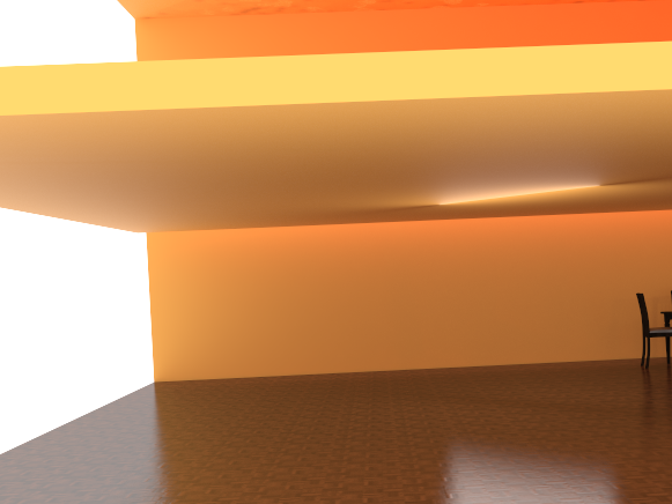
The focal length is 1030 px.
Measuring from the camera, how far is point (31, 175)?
553 centimetres

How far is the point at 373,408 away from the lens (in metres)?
8.54

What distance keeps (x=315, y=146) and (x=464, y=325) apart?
24.5ft

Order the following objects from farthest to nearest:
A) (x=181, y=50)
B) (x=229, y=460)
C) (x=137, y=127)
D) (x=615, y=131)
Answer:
(x=181, y=50) > (x=229, y=460) > (x=615, y=131) > (x=137, y=127)

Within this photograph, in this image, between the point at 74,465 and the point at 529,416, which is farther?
the point at 529,416

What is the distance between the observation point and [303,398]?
959 cm

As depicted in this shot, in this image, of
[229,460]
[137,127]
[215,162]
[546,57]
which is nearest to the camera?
[546,57]

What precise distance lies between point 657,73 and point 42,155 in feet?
8.93

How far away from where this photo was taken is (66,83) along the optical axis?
3657 millimetres

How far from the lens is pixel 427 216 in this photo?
35.5ft

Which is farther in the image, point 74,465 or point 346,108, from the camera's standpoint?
point 74,465

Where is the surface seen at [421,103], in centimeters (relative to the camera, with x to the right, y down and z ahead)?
(31, -53, 370)

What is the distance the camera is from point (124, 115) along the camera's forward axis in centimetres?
374

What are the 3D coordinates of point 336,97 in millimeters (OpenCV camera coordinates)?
(2, -536, 3618)

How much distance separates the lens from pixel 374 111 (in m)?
3.84

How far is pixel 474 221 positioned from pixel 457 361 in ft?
5.43

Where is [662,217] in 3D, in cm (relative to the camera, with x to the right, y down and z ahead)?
(384, -41, 1187)

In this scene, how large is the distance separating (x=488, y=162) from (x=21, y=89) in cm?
284

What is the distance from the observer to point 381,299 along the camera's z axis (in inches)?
472

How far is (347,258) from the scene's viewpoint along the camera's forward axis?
12.0 meters

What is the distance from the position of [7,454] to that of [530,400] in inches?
162

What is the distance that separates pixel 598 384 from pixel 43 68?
22.9 ft

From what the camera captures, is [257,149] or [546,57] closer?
[546,57]
